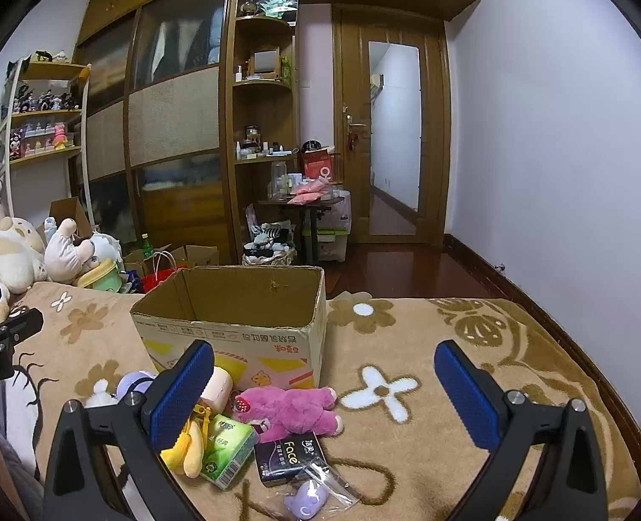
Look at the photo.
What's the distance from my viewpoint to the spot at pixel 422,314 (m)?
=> approx. 0.427 m
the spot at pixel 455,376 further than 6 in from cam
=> no
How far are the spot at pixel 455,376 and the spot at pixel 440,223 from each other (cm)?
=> approx. 218.3 cm
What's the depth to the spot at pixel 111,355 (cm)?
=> approx. 32.8 cm
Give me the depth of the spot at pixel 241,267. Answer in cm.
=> approx. 38.8 cm
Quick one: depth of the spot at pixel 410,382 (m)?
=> approx. 0.291 m
